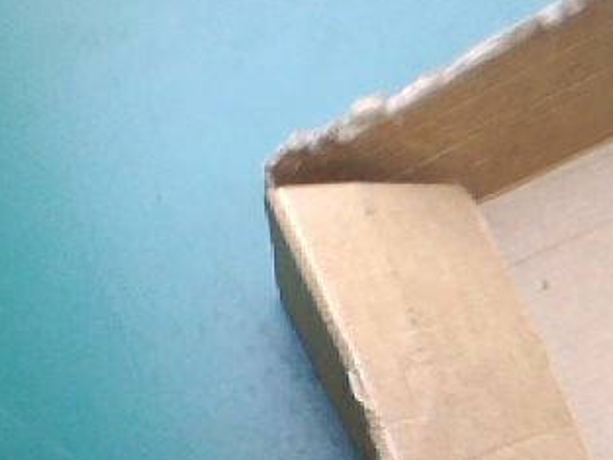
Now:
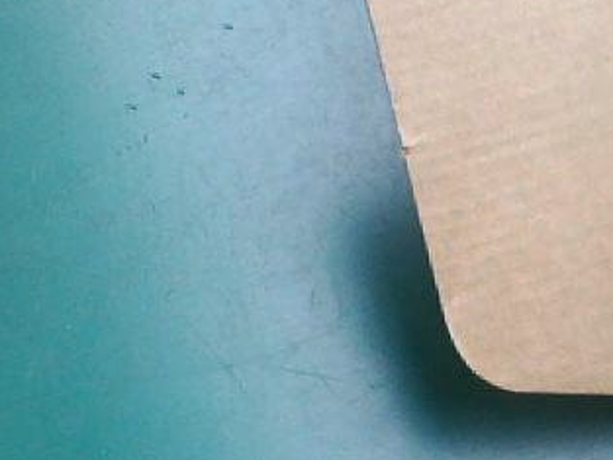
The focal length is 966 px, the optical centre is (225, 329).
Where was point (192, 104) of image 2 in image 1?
out of view
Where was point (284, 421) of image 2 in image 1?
out of view
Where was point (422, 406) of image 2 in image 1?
out of view
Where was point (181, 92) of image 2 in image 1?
out of view
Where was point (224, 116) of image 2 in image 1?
out of view
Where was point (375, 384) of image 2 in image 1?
out of view
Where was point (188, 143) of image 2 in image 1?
out of view
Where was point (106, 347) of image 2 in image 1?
out of view
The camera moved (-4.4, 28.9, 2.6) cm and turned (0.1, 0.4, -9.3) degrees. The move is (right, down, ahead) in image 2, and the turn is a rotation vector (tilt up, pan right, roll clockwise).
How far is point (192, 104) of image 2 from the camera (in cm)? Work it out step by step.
Match in image 1: out of view, so can't triangulate
Estimated depth ≈ 31.4 cm
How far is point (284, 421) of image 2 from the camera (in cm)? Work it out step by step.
Match in image 1: out of view, so can't triangulate
Estimated depth ≈ 28.2 cm
